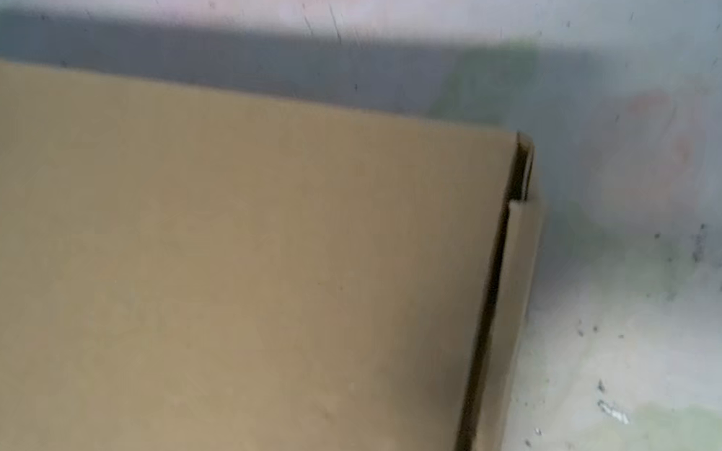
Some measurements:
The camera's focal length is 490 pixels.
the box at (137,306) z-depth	16.6 cm
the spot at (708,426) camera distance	14.9 cm
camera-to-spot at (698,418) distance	15.0 cm
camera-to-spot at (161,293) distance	16.3 cm
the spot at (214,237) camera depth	16.0 cm
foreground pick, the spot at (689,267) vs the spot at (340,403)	The spot at (340,403)
